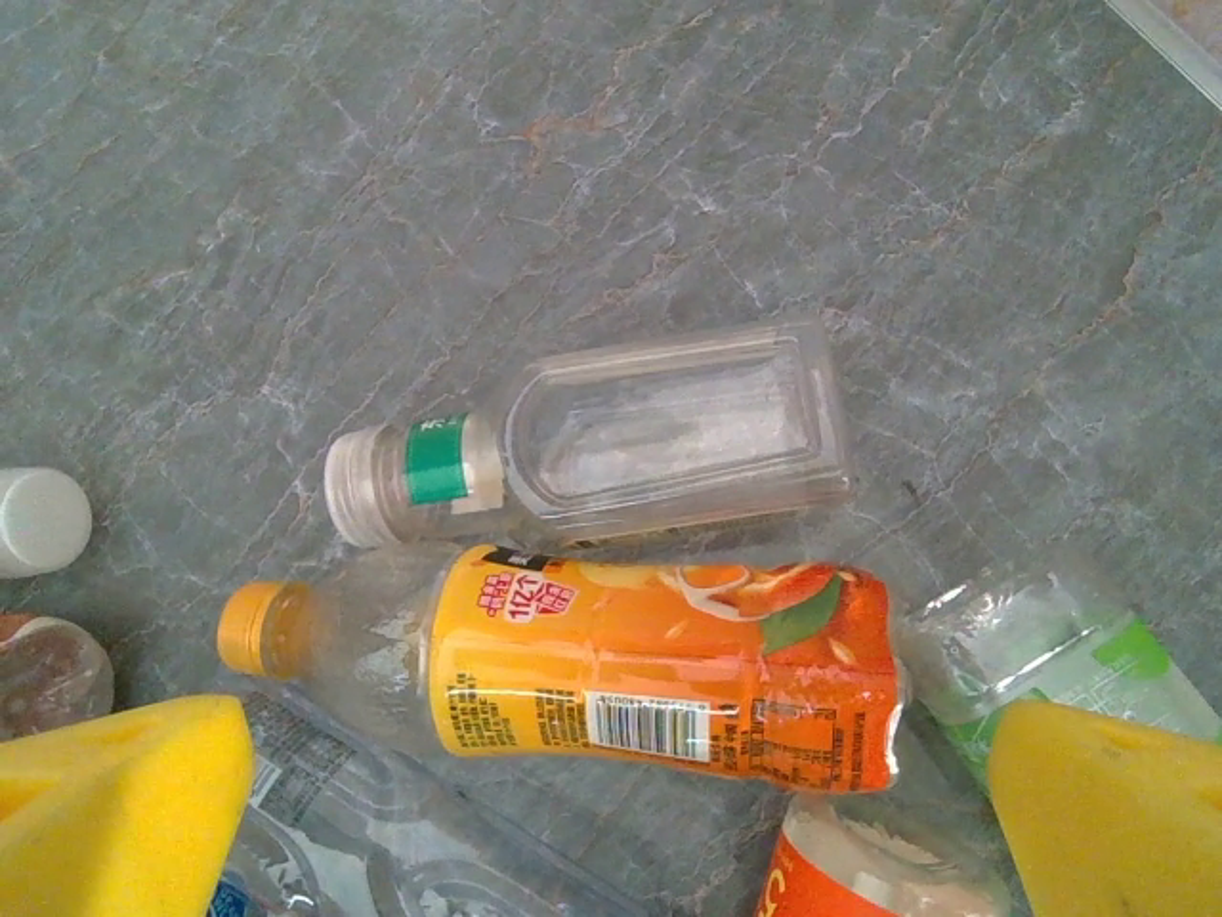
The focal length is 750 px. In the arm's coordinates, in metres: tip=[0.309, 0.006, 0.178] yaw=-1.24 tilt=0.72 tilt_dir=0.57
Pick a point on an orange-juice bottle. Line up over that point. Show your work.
Orange-juice bottle: at (657, 667)
Going straight down, the gripper lands at: (702, 682)
Offset right in the image ≈ -0.012 m
Offset up in the image ≈ 0.003 m
Image right, in the arm's axes = (cos(yaw), sin(yaw)) = (cos(-1.24), sin(-1.24)) = (0.325, -0.946)
Image up, in the arm's axes = (-sin(yaw), cos(yaw)) = (0.946, 0.325)
Move = offset right · image right + offset up · image up = -0.012 · (0.325, -0.946) + 0.003 · (0.946, 0.325) = (-0.001, 0.012) m
Target = tip + move = (0.309, 0.006) + (-0.001, 0.012) = (0.308, 0.018) m
Length of the move = √((-0.001)² + 0.012²) = 0.012 m
Lined up before the move (within 0.02 m)? 0.012 < 0.02, so yes
